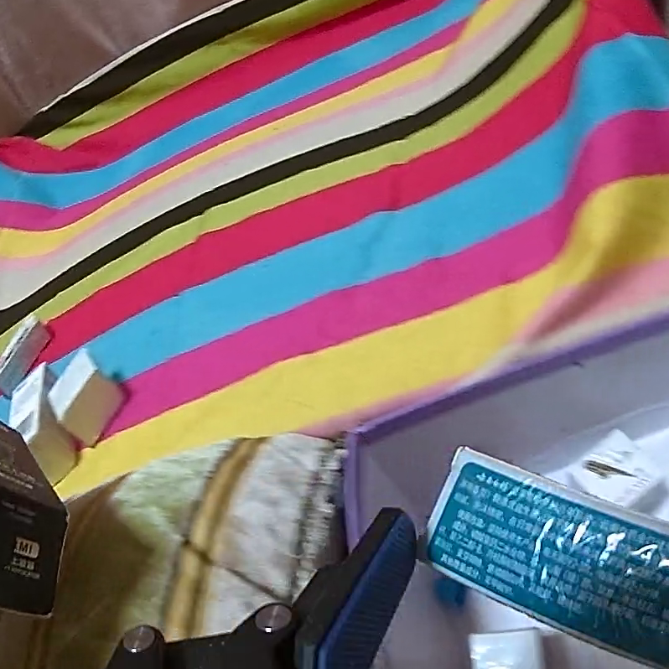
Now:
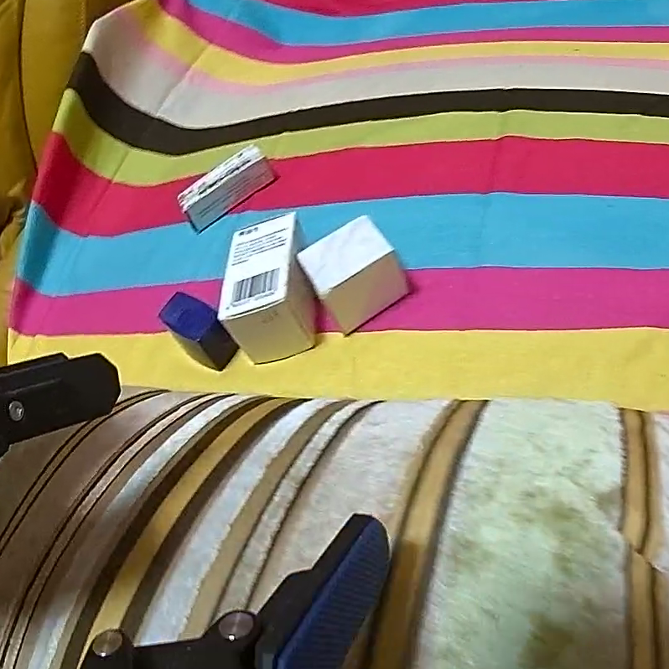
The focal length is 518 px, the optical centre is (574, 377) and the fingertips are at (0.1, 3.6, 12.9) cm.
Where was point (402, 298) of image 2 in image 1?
[122, 404]
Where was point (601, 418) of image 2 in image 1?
[211, 452]
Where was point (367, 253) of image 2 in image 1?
[82, 378]
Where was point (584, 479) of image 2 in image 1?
[170, 501]
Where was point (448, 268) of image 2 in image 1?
[151, 368]
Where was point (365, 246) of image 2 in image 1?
[81, 372]
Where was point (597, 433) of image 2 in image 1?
[195, 465]
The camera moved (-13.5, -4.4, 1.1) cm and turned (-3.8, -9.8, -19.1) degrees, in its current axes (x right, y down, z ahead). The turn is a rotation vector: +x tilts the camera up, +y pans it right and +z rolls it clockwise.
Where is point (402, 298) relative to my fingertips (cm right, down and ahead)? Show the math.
Match in image 1: (122, 404)
Lens distortion: too large to triangulate
Estimated depth ~ 25.9 cm
Right of the camera ~ -9.0 cm
Down from the camera ~ -4.2 cm
Offset = (right, down, depth) - fingertips = (-9.0, -4.2, 25.9) - (0.1, 3.6, 12.9) = (-9.1, -7.8, 13.0) cm
Between the fingers? no
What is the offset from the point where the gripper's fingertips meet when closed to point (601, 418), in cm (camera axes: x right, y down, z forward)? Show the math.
Match in image 1: (211, 452)
Lens distortion: too large to triangulate
Estimated depth ~ 19.5 cm
Right of the camera = (x - centre x) * depth / focal length = (601 - 574) * 19.5 / 518 = 1.0 cm
Down from the camera = (y - centre y) * depth / focal length = (418 - 377) * 19.5 / 518 = 1.5 cm
Offset = (right, down, depth) - fingertips = (1.0, 1.5, 19.5) - (0.1, 3.6, 12.9) = (0.9, -2.1, 6.6) cm
Between the fingers? no
